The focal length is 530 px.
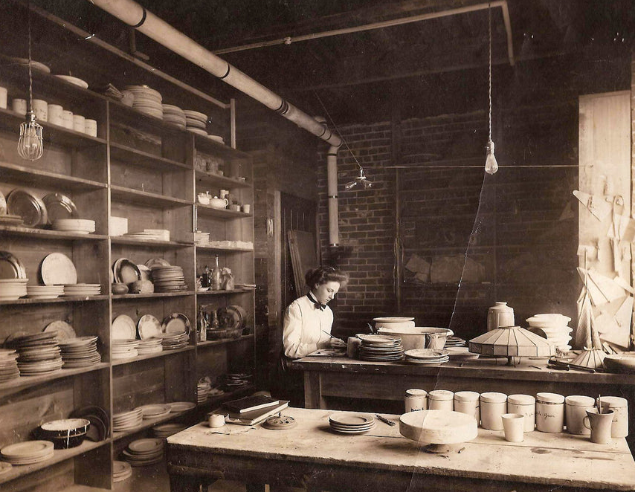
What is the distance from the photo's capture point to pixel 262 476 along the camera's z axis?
7.23 ft

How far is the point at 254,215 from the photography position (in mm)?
5860

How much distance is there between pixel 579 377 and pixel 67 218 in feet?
11.4

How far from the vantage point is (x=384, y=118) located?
6.62 m

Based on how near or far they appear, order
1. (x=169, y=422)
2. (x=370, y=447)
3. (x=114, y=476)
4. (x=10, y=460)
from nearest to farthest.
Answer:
(x=370, y=447) < (x=10, y=460) < (x=114, y=476) < (x=169, y=422)

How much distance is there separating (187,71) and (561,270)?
433 centimetres

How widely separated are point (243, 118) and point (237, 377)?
281 cm

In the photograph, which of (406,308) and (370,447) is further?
(406,308)

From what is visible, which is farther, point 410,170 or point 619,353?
point 410,170

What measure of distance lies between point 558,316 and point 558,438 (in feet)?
5.88

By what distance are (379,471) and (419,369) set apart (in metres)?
1.42

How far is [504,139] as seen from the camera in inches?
234

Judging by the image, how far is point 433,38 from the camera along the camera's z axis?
4867 millimetres

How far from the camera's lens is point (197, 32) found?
4.41 m

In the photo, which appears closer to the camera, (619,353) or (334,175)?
(619,353)

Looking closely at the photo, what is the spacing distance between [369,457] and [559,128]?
4.87 meters

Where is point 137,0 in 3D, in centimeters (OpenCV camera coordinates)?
(-132, -181, 392)

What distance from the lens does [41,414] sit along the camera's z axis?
3.65 meters

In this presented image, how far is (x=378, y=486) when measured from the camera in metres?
2.06

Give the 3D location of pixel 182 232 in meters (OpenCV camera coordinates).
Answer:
(-1.22, -0.12, 4.79)

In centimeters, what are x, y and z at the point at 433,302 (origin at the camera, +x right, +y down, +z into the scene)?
(136, 66, 622)

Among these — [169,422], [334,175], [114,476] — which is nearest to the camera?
[114,476]

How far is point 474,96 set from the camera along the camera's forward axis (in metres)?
5.94
